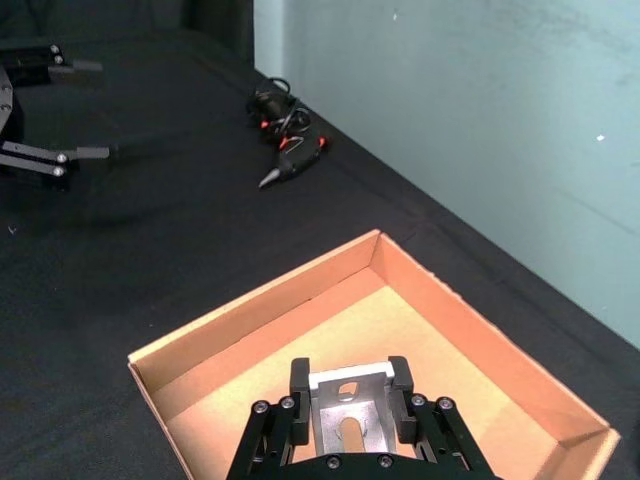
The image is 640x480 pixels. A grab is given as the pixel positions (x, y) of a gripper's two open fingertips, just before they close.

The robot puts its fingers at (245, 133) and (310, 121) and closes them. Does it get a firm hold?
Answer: Yes

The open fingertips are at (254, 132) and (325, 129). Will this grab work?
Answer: Yes

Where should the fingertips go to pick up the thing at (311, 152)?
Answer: [[251, 127], [326, 127]]

